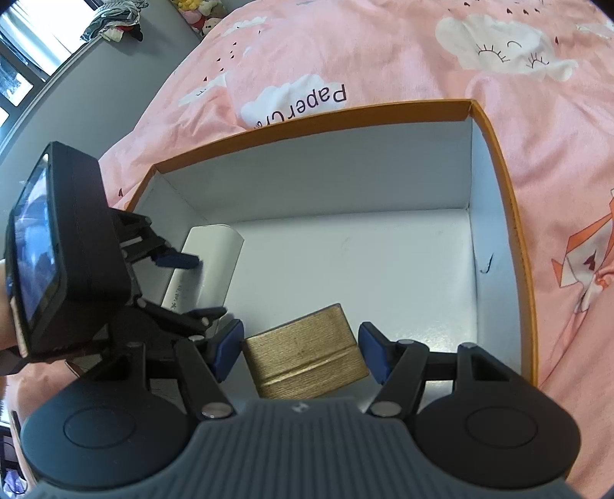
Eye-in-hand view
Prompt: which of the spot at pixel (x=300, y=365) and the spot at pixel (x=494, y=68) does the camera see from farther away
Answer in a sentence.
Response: As for the spot at pixel (x=300, y=365) and the spot at pixel (x=494, y=68), the farther away is the spot at pixel (x=494, y=68).

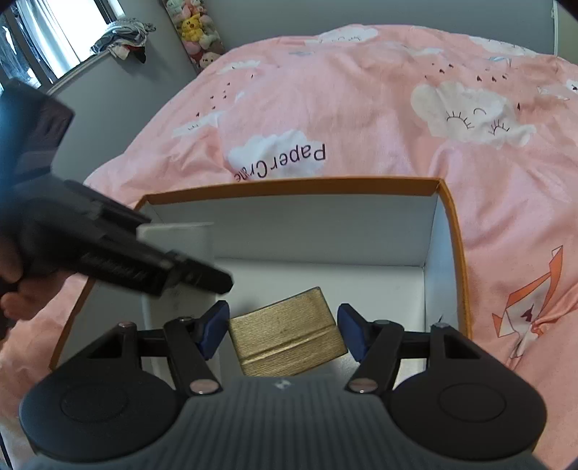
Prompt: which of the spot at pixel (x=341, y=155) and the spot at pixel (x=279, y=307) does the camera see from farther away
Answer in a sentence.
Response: As for the spot at pixel (x=341, y=155) and the spot at pixel (x=279, y=307), the farther away is the spot at pixel (x=341, y=155).

